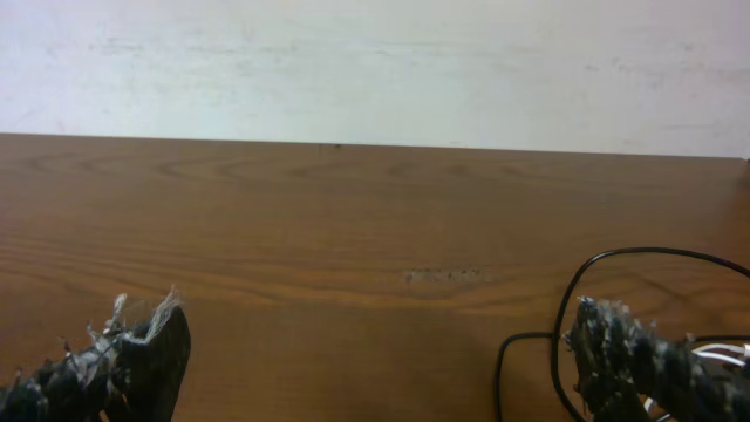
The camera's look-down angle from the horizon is 34 degrees.
